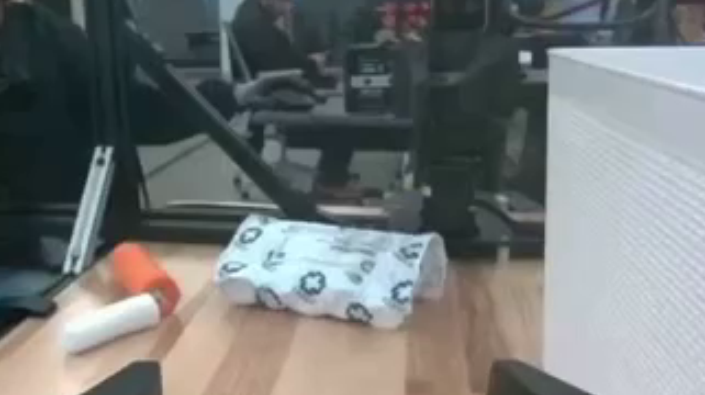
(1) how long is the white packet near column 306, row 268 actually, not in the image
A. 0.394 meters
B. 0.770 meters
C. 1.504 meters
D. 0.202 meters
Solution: D
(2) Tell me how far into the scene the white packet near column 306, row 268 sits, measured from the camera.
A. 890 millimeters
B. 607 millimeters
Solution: B
